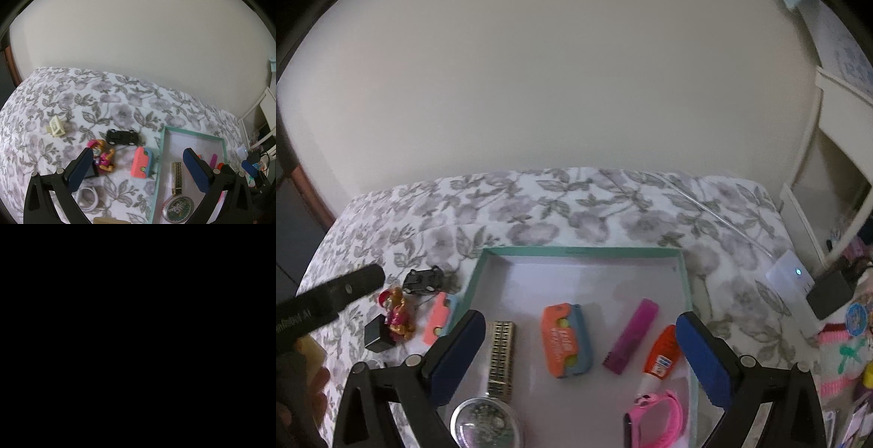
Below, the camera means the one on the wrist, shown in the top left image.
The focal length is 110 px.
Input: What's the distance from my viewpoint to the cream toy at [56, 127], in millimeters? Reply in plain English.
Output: The depth of the cream toy at [56, 127] is 213mm.
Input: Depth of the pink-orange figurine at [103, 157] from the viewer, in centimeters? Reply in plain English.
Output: Along the camera's viewing axis, the pink-orange figurine at [103, 157] is 19.8cm out.
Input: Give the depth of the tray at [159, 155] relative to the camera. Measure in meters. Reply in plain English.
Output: From the viewpoint of this photo, the tray at [159, 155] is 0.225m away.
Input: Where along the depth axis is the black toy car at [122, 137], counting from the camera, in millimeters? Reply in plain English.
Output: The black toy car at [122, 137] appears at a camera distance of 232mm.
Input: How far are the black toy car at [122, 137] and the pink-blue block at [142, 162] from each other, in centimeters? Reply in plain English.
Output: From the black toy car at [122, 137] to the pink-blue block at [142, 162] it is 7.0cm.
